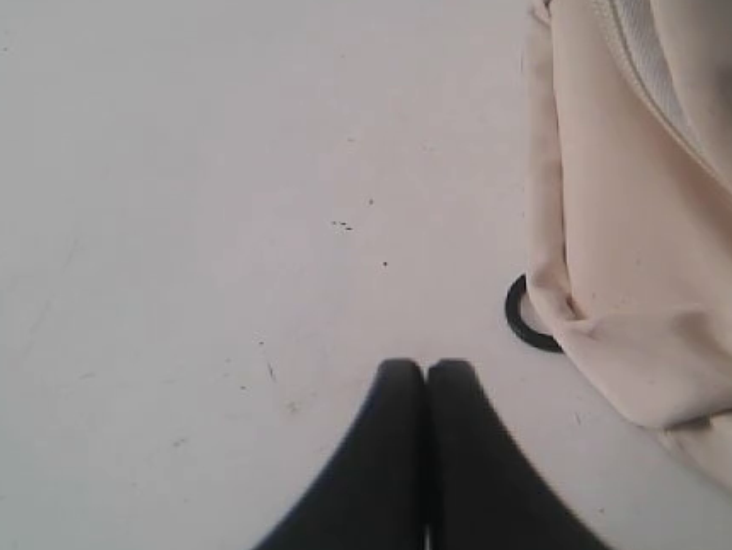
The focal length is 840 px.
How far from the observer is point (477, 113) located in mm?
358

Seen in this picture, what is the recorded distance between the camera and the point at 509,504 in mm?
81

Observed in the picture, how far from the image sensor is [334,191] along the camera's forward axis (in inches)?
13.26

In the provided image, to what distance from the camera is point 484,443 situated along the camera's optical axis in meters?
0.093

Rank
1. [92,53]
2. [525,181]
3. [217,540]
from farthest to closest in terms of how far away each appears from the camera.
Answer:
[92,53] → [525,181] → [217,540]

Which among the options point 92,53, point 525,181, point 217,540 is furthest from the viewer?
point 92,53

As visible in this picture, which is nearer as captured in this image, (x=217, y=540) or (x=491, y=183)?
(x=217, y=540)

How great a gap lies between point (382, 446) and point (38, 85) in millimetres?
378

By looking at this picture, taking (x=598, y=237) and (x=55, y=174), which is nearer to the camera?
(x=598, y=237)

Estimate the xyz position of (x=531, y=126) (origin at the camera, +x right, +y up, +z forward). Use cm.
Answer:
(6.9, 6.2, 34.2)

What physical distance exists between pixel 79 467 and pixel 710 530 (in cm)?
18.5

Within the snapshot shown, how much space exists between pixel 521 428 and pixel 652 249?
0.218 ft

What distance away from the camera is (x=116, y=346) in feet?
0.987

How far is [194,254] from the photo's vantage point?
0.325 meters

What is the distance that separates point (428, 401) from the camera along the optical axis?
103 mm

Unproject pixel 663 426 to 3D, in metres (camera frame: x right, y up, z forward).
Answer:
(0.084, -0.043, 0.240)

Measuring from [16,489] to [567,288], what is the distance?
18.0 centimetres

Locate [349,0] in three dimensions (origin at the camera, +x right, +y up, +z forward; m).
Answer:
(-0.009, 0.144, 0.433)

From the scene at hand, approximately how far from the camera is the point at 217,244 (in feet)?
1.073

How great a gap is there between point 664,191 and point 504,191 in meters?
0.079

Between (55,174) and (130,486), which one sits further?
(55,174)

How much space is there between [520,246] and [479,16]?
158 millimetres

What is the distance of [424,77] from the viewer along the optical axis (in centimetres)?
38.0
